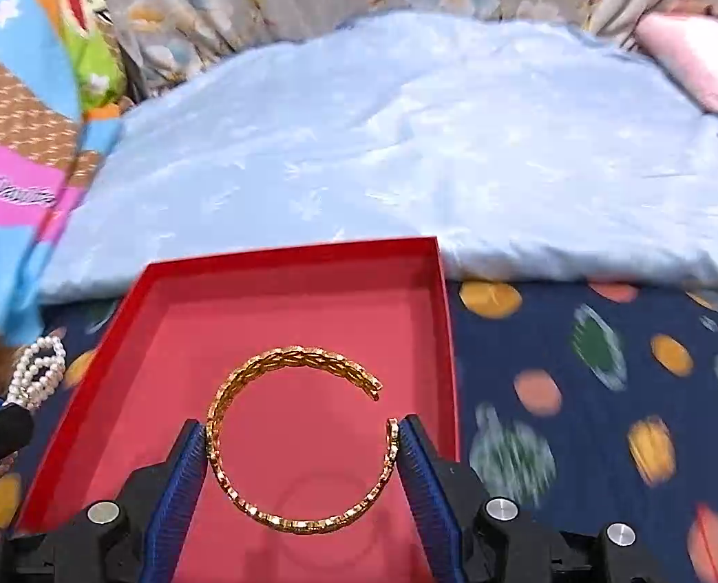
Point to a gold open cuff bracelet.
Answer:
(294,440)

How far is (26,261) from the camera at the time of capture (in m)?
0.37

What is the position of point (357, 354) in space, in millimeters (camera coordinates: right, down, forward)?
(-1, 43, 293)

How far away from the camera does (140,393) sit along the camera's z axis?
11.31 inches

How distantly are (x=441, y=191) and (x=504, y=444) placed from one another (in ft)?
0.75

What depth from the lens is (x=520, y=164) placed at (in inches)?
15.85

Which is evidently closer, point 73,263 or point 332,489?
point 332,489

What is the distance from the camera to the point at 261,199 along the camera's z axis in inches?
15.95

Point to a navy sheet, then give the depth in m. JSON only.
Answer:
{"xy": [610, 412], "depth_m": 0.232}

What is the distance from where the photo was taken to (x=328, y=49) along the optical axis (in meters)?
0.84

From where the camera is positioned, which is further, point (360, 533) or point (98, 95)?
point (98, 95)

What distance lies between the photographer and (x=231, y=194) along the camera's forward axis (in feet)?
1.38

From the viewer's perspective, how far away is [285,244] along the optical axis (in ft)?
1.14

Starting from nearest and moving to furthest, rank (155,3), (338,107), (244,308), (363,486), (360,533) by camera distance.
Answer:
(360,533) < (363,486) < (244,308) < (338,107) < (155,3)

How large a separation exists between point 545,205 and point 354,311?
19.2 cm

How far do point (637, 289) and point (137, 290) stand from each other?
1.365 feet

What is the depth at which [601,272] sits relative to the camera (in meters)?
0.31

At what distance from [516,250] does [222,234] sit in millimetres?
250

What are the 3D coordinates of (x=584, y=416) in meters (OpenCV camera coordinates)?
(0.144, 0.074, 0.233)
